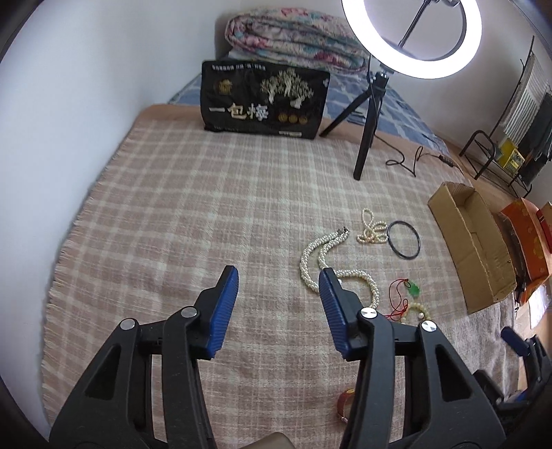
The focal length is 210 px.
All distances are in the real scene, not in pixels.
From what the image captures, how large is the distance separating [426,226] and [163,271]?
43.3 centimetres

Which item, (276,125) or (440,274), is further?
(276,125)

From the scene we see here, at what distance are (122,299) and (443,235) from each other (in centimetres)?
52.7

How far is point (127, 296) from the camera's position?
0.194m

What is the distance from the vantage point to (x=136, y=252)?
0.226m

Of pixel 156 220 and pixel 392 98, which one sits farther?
pixel 392 98

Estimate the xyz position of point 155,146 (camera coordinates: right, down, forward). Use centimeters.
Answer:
(-23.3, -13.8, 34.5)

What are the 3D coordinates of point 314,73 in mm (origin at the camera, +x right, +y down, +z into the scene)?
(68, -261, 317)

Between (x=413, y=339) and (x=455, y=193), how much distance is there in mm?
469

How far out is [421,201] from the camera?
37.0 centimetres

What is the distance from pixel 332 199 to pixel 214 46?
0.952 meters

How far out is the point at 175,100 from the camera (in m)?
0.510

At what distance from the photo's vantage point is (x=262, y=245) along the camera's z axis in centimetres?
26.5

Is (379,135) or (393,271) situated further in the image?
(379,135)

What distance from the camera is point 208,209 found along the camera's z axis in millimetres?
282

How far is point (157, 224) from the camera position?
0.254 m

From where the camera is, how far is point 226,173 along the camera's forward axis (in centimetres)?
32.7

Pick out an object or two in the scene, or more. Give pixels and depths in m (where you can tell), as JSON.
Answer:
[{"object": "open cardboard box", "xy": [473, 238]}, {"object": "small pearl strand", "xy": [371, 230]}, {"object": "black tripod", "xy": [371, 114], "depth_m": 0.320}, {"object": "black printed bag", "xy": [264, 100], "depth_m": 0.353}, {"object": "cream bead bracelet", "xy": [422, 313]}, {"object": "white twisted pearl necklace", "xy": [305, 260]}]
